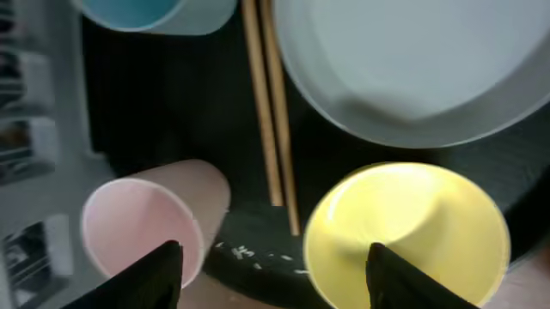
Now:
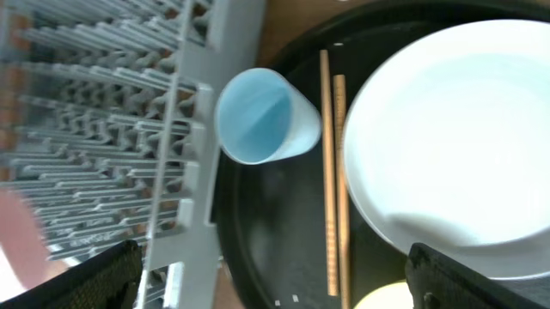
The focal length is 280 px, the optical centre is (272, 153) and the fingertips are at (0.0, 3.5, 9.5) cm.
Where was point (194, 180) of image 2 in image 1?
[45, 87]
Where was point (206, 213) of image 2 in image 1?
[85, 140]
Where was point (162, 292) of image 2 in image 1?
[45, 260]
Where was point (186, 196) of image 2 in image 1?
[38, 114]
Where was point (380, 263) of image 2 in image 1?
[329, 155]
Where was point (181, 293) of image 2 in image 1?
[76, 253]
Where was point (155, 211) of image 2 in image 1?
out of view
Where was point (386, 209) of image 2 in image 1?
[332, 89]
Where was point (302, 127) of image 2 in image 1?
out of view
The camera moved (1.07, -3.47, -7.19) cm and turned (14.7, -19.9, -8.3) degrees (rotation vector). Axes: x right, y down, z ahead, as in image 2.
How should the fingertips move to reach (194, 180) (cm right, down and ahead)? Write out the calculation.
Same point in image 1: (45, 87)
Lens distortion: small
Without the rotation = (45, 87) rotated by (-14.7, 19.9, 8.3) degrees = (184, 146)
Shift in y = 146 − 180 = -34 px
Pixels from centre = 146 − 153 = -7 px
Depth = (focal length × move down − pixels from centre × move ahead) / shift = (280 × (-3.47) − (-7) × (-7.19)) / (-34) = (-971.6 − 50.33) / (-34) = -1021.93 / (-34) = 30.1 cm
Right of the camera = (x − centre x) × depth / focal length = (194 − 272) × 30.1 / 280 = -8.4 cm
Down from the camera = (y − centre y) × depth / focal length = (180 − 153) × 30.1 / 280 = 2.9 cm
Offset = (right, down, depth) − fingertips = (-8.4, 2.9, 30.1) − (0.0, 3.5, 9.5) = (-8.4, -0.6, 20.6) cm
If I closed now, would that point be between the fingertips? no
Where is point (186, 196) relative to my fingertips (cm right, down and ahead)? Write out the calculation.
Same point in image 1: (38, 114)
Lens distortion: small
Without the rotation = (38, 114) rotated by (-14.7, 19.9, 8.3) degrees = (173, 166)
Shift in y = 166 − 196 = -30 px
Pixels from centre = 166 − 153 = 13 px
Depth = (focal length × move down − pixels from centre × move ahead) / shift = (280 × (-3.47) − 13 × (-7.19)) / (-30) = (-971.6 − (-93.47)) / (-30) = -878.13 / (-30) = 29.3 cm
Right of the camera = (x − centre x) × depth / focal length = (186 − 272) × 29.3 / 280 = -9.0 cm
Down from the camera = (y − centre y) × depth / focal length = (196 − 153) × 29.3 / 280 = 4.5 cm
Offset = (right, down, depth) − fingertips = (-9.0, 4.5, 29.3) − (0.0, 3.5, 9.5) = (-9.0, 1.0, 19.8) cm
If I closed now, would that point be between the fingertips? no
